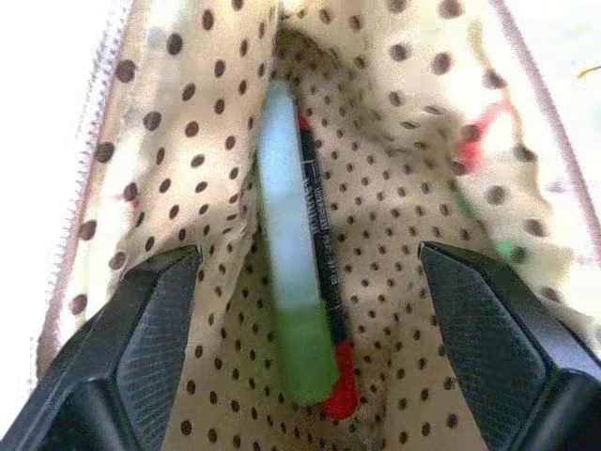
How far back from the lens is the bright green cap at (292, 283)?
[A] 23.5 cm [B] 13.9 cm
B
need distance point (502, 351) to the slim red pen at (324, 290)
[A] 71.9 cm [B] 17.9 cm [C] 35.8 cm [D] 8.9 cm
D
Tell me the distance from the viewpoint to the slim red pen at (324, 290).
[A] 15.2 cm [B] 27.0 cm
A
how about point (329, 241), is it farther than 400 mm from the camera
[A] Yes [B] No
B
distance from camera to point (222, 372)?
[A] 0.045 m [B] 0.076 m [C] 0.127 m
C
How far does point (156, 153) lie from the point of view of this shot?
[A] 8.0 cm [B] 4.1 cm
A
